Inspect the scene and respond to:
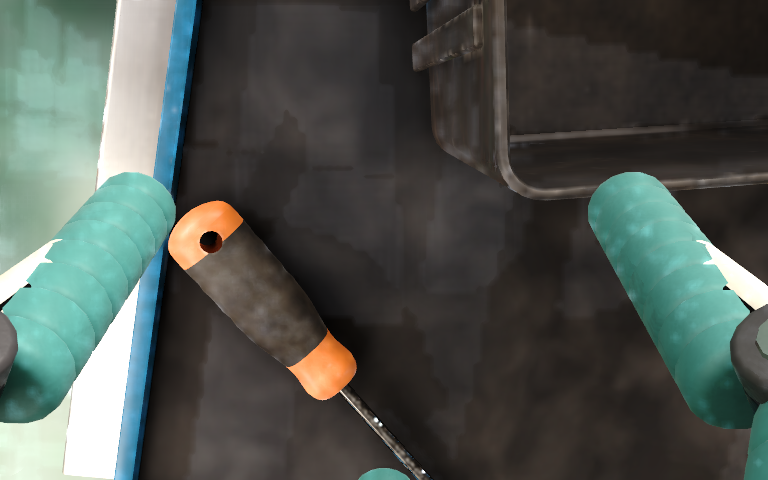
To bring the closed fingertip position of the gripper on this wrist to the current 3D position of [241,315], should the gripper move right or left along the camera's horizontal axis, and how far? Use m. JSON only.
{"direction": "left", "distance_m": 0.059}

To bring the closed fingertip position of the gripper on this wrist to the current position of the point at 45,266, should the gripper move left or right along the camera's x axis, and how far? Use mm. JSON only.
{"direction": "left", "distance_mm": 45}

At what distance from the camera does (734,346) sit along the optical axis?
75 millimetres

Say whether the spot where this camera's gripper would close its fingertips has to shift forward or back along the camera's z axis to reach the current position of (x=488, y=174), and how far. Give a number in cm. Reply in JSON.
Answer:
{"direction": "forward", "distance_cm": 8.5}

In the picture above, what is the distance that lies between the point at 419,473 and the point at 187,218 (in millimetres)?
163

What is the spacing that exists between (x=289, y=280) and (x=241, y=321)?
0.026 m

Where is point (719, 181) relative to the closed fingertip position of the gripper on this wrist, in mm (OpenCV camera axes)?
(98, -34, 67)

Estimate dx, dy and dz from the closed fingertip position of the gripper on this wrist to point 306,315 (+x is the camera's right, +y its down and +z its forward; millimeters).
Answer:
(-33, 15, 159)

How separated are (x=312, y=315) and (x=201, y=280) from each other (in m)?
0.049

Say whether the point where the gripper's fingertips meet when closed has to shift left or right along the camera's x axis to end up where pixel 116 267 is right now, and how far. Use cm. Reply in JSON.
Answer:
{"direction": "left", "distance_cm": 3.8}

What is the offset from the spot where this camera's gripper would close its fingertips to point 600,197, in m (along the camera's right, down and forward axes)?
(0.037, -0.025, -0.015)

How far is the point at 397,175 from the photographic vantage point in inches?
12.09

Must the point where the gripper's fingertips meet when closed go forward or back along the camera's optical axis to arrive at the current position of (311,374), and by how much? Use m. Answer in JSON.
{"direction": "forward", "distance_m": 0.165}

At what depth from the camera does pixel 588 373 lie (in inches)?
13.28

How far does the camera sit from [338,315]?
1.034 ft

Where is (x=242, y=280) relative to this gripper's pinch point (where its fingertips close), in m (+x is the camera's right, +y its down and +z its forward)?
(-0.058, -0.001, 0.147)

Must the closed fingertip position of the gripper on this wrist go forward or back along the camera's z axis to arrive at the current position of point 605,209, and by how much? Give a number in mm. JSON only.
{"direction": "back", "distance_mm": 18}

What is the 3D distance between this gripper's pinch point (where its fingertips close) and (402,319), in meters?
0.192

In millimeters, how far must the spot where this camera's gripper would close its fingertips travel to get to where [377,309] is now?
189

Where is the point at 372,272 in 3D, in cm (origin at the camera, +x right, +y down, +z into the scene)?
(-0.5, 1.5, 31.4)
